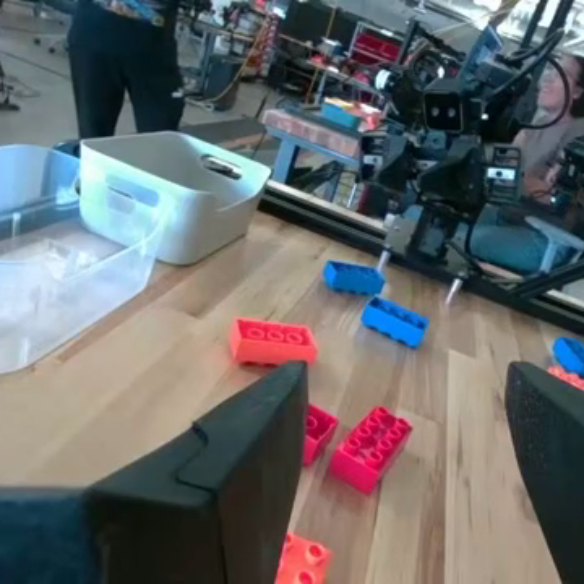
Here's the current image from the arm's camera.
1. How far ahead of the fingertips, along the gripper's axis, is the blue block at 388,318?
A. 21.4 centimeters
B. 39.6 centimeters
B
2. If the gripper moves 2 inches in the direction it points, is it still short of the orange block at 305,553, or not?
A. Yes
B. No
A
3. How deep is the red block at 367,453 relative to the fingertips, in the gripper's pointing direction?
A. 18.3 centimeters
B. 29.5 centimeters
A
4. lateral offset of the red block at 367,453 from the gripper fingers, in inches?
left 0.5 inches
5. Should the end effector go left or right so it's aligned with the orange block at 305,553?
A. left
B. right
A
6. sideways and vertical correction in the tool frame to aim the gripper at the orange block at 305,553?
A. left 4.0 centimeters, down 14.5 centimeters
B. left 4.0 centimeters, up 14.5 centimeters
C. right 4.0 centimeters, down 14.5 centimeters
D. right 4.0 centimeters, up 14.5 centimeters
A
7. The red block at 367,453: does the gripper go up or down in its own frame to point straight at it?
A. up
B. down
B
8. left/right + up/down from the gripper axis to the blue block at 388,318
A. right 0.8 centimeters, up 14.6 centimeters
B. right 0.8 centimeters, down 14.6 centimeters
B
